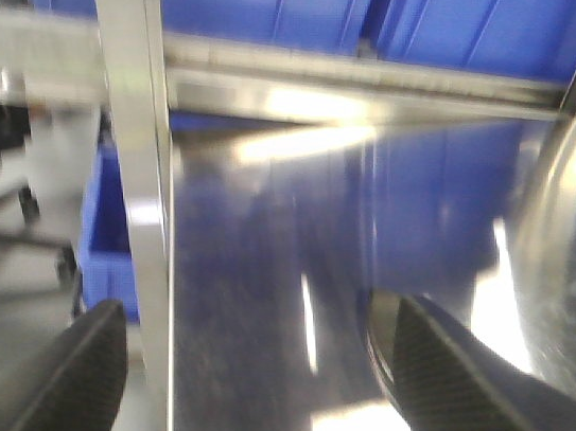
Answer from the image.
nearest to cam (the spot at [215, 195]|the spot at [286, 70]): the spot at [215, 195]
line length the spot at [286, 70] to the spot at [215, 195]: 23 centimeters
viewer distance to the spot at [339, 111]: 68 centimeters
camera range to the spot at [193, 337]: 39 centimeters
